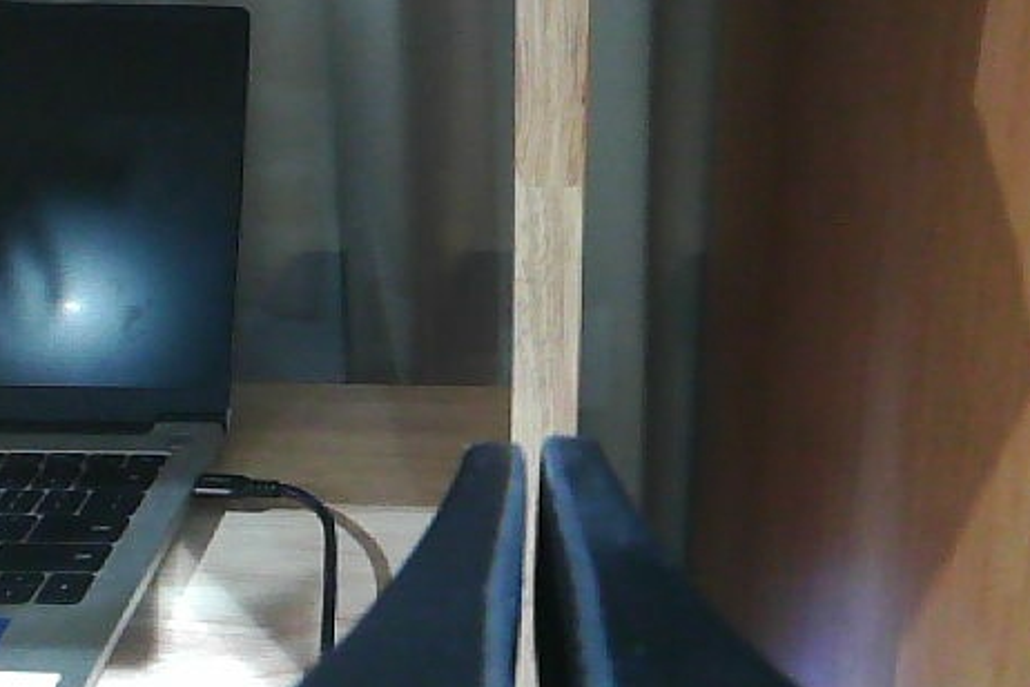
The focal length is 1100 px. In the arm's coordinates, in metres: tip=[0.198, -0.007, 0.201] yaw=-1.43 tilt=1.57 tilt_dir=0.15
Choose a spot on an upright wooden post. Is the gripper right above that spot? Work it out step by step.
Upright wooden post: at (551, 81)
Spot straight below the gripper: below the image
Error right in the image ≈ 0.005 m
Error up in the image ≈ 0.167 m
Image right, in the arm's axes = (cos(yaw), sin(yaw)) = (cos(-1.43), sin(-1.43)) = (0.140, -0.990)
Image up, in the arm's axes = (-sin(yaw), cos(yaw)) = (0.990, 0.140)
Move = error right * image right + error up * image up = 0.005 * (0.140, -0.990) + 0.167 * (0.990, 0.140) = (0.166, 0.018) m
New position = tip + move = (0.198, -0.007) + (0.166, 0.018) = (0.364, 0.011) m
Distance to move = sqrt(0.166^2 + 0.018^2) = 0.167 m
Lined up (within 0.02 m)? 0.167 >= 0.02, so no
